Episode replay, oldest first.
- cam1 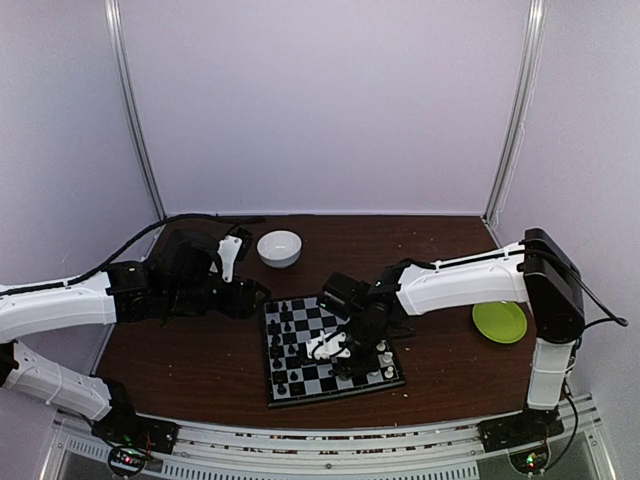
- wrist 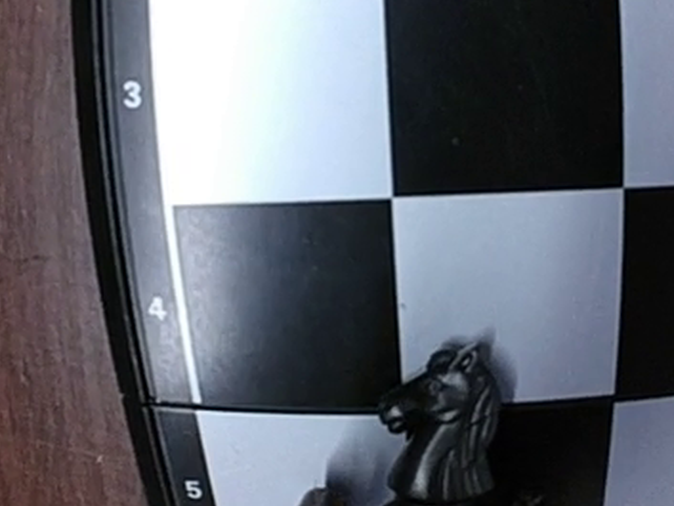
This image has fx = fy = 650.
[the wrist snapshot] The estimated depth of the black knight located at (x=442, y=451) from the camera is 0.09 meters.
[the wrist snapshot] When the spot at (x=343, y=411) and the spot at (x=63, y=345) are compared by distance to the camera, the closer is the spot at (x=343, y=411).
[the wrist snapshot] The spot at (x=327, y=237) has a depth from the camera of 0.09 meters.
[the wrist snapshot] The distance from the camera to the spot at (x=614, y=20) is 0.07 meters.
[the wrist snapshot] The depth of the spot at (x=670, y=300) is 0.08 meters.
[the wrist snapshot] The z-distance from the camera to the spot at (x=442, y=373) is 0.09 meters.
